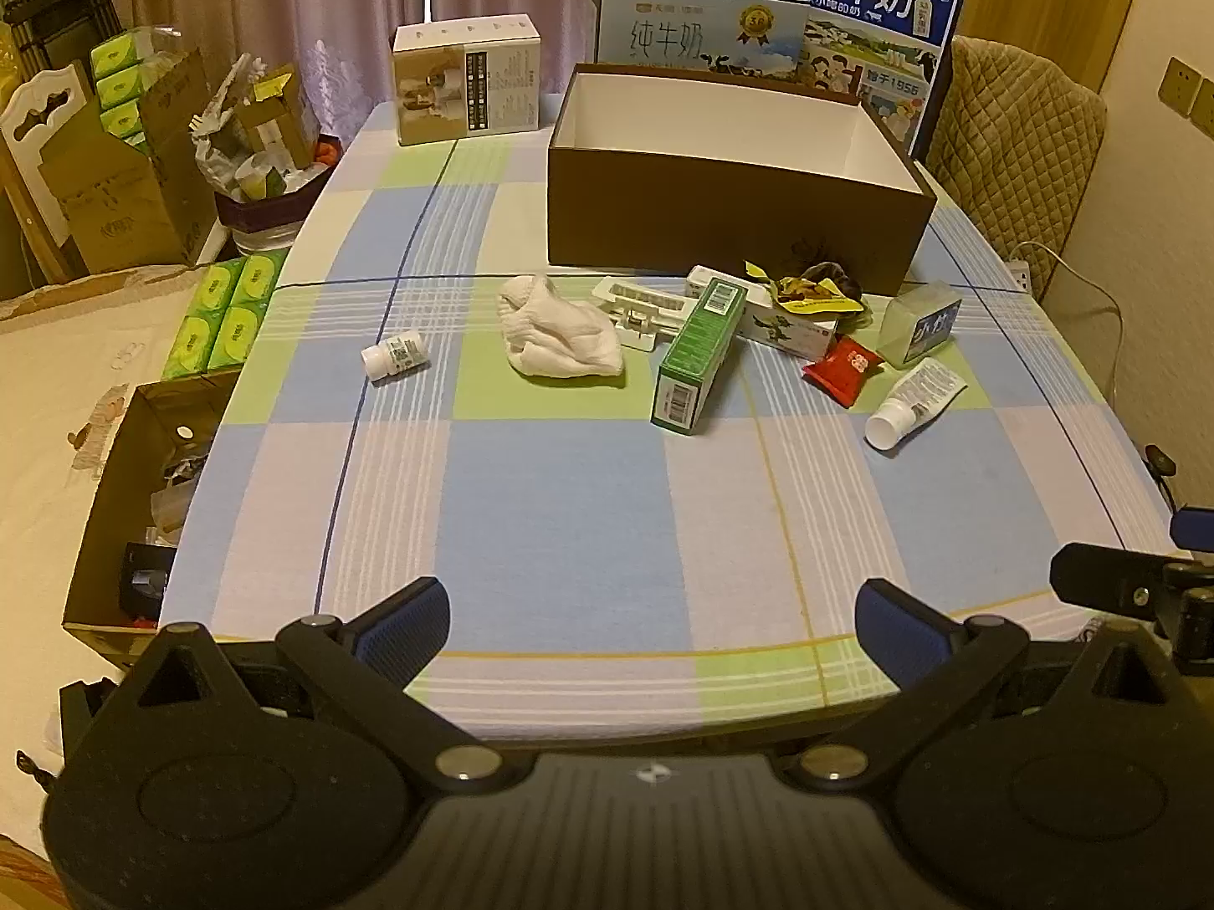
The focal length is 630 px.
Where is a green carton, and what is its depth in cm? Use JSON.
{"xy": [699, 356], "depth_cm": 40.9}
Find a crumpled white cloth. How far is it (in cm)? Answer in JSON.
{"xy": [557, 331], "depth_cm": 43.4}
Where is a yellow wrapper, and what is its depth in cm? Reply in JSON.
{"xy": [808, 293], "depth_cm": 48.4}
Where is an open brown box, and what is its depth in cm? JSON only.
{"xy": [736, 212], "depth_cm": 50.7}
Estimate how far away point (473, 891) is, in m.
0.042
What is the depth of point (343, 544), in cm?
35.3
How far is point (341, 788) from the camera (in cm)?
5.1
